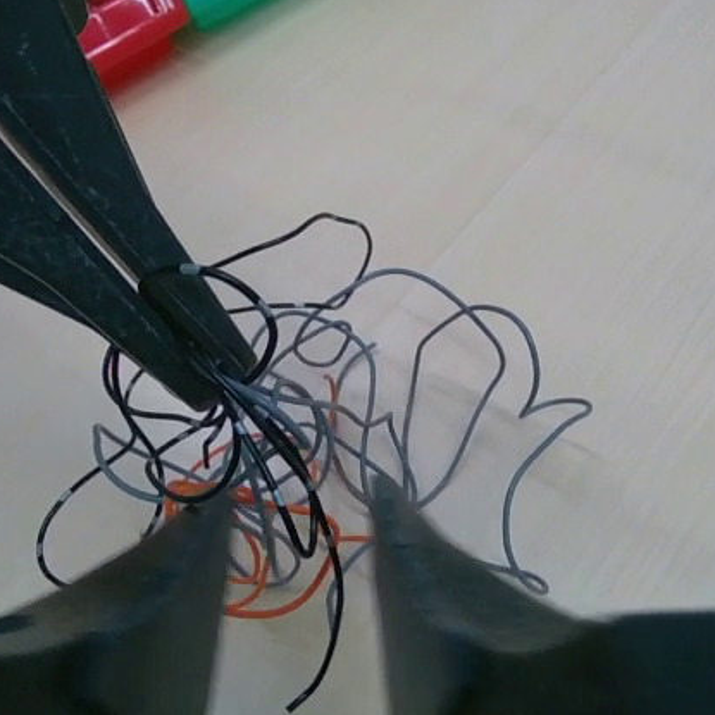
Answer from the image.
the red tray located at (x=131, y=24) L/R: Left.
measured depth of the red tray located at (x=131, y=24): 37.6 cm.
